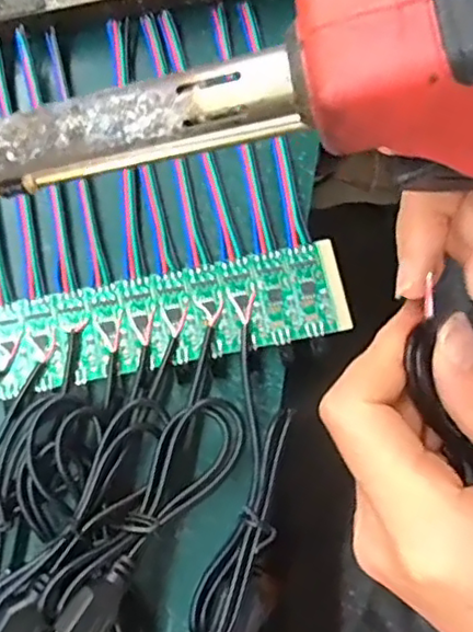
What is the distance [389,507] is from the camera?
0.572 feet

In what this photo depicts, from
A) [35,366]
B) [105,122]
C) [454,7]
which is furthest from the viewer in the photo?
[35,366]

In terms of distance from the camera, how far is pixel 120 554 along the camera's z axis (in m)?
0.199

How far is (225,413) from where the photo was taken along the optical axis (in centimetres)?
21.9

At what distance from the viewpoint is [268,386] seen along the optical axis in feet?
0.763

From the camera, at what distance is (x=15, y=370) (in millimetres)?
223

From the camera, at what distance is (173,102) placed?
122 millimetres

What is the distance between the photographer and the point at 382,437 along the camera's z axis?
177mm

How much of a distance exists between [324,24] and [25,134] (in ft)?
0.206

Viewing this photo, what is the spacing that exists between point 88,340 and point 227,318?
50 millimetres

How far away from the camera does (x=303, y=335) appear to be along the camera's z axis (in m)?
0.231

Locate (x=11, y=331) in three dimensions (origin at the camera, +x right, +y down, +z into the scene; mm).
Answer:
(-80, 6, 225)

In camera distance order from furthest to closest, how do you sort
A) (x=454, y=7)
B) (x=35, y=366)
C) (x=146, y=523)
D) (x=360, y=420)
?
(x=35, y=366), (x=146, y=523), (x=360, y=420), (x=454, y=7)

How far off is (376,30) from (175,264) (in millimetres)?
138

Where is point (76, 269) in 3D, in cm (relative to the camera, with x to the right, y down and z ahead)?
(-5.8, -1.7, 23.1)

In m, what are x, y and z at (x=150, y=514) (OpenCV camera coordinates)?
(-0.027, 0.061, 0.207)

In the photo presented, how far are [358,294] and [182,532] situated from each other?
102 millimetres

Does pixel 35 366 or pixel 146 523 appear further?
pixel 35 366

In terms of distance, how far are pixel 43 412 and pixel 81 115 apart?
117mm

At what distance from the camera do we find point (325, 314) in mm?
234

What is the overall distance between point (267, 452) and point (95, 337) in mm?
70

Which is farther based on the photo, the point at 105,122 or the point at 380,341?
the point at 380,341

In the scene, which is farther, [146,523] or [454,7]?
[146,523]
